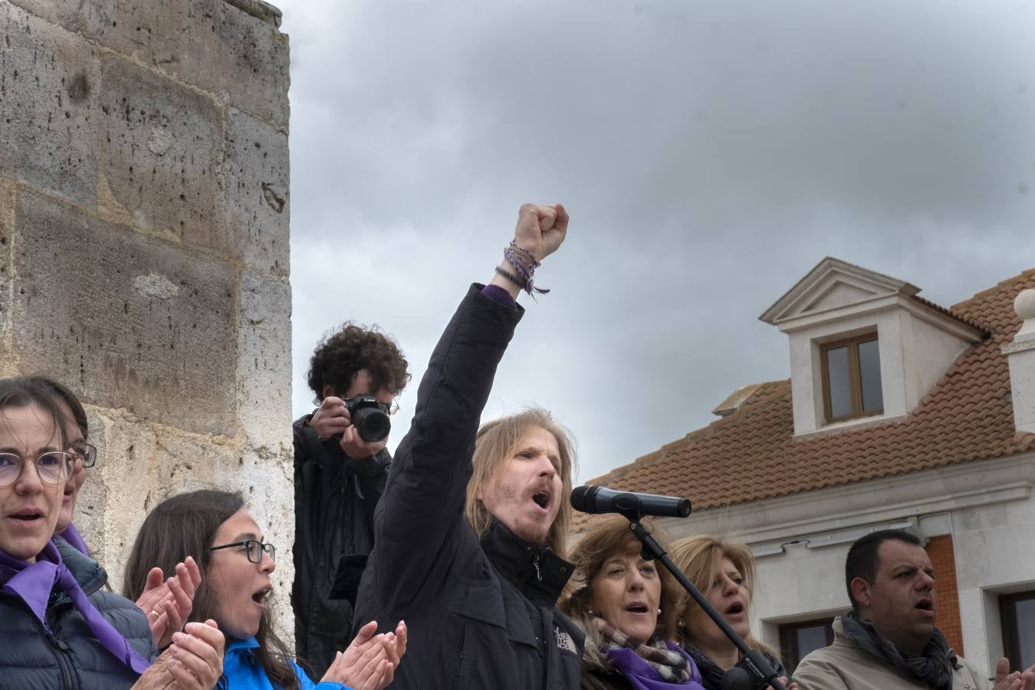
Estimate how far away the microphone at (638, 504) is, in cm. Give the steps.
Edge pixels: (570, 497), (692, 510)
Actual span parallel to the image plane ~ 31.8 cm
Span in the image = sqrt((692 - 570)**2 + (510 - 497)**2) = 123 px
Focal length ~ 1680 px
Distance from the camera = focal length * actual span / span in the image = 1680 * 31.8 / 123 = 434.3 cm
